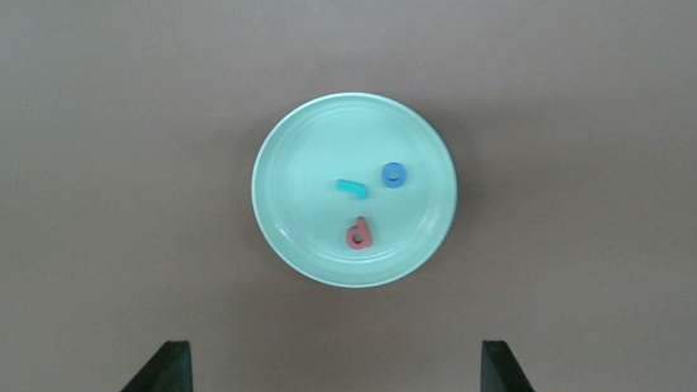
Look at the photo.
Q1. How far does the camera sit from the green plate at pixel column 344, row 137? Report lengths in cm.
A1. 48.6 centimetres.

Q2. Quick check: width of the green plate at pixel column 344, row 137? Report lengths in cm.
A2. Looks like 19.7 centimetres.

